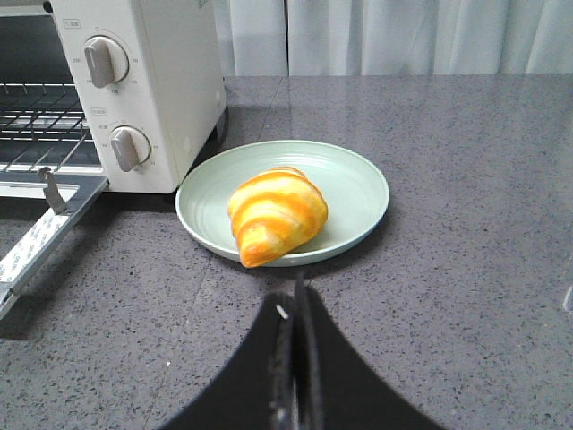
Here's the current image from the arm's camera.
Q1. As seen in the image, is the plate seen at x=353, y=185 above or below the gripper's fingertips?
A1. above

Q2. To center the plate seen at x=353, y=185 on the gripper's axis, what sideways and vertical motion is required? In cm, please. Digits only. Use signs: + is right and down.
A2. +6.4, +6.6

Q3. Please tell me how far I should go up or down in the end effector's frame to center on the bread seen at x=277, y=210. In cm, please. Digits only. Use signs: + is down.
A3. +4.9

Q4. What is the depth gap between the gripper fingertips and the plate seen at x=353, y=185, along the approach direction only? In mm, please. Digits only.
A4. 322

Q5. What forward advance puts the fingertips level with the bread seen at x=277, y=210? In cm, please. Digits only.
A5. 20.8

